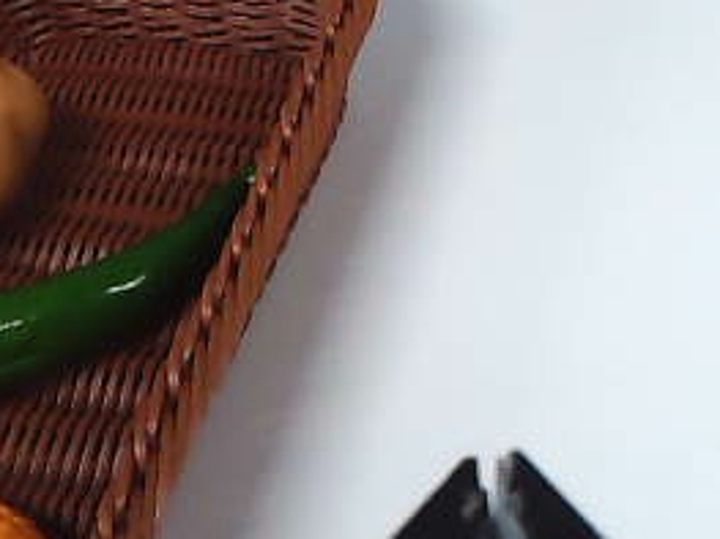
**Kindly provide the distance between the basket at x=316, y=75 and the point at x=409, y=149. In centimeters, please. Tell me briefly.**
The basket at x=316, y=75 and the point at x=409, y=149 sit about 6.8 centimeters from each other.

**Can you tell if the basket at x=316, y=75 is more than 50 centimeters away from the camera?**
No.

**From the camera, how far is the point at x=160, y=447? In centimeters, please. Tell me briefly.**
The camera sees the point at x=160, y=447 at a depth of 29.8 centimeters.

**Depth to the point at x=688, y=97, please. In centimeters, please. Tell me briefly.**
The point at x=688, y=97 is at a depth of 41.1 centimeters.

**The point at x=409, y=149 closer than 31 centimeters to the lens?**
No.

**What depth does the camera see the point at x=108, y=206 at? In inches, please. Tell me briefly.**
In this image, the depth of the point at x=108, y=206 is roughly 16.3 inches.

